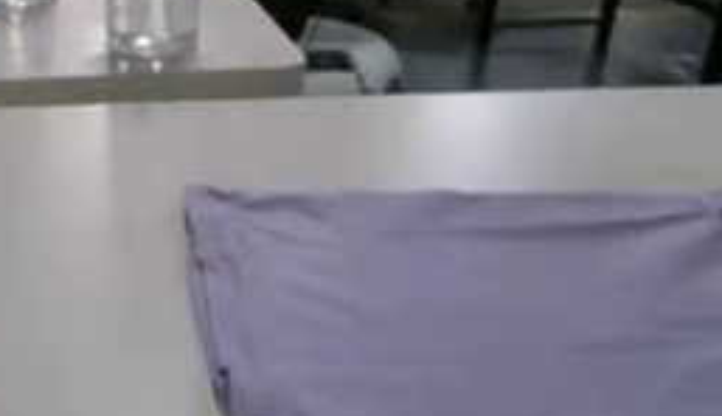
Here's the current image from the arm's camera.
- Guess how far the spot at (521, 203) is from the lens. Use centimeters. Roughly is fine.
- 47 cm
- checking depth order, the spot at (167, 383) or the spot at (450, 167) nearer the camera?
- the spot at (167, 383)
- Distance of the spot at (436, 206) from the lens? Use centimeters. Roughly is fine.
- 46 cm
